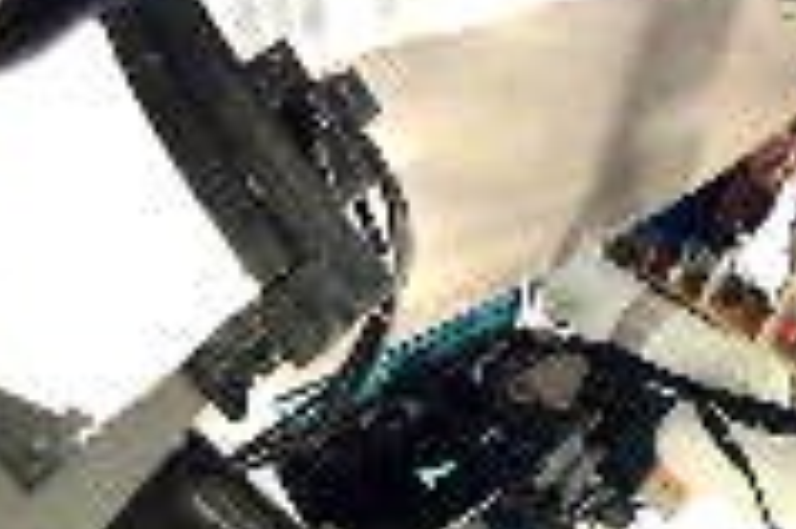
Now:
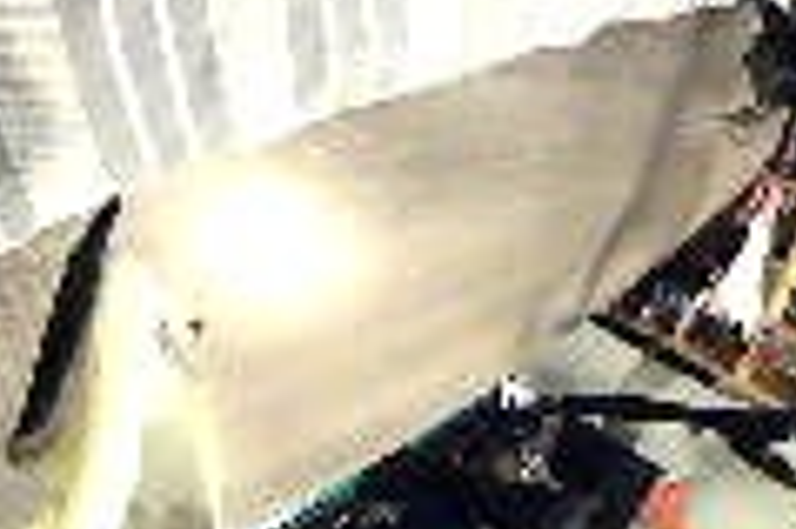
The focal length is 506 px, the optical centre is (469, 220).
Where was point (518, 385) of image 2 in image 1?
[542, 307]
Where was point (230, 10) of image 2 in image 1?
out of view
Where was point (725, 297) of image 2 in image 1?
[751, 262]
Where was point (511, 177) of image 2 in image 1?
[527, 106]
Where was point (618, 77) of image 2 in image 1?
[626, 28]
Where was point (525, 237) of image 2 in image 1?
[538, 159]
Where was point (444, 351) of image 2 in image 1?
[466, 248]
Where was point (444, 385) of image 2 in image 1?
[465, 279]
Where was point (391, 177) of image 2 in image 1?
[429, 96]
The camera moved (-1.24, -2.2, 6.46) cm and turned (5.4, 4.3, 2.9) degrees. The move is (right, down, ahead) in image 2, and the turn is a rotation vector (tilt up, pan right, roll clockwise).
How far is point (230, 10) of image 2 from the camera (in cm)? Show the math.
In image 1: out of view, so can't triangulate
Estimated depth: about 11.7 cm
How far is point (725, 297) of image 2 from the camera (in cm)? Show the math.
In image 1: (751, 262)
Lens distortion: too large to triangulate
Estimated depth: about 163.5 cm
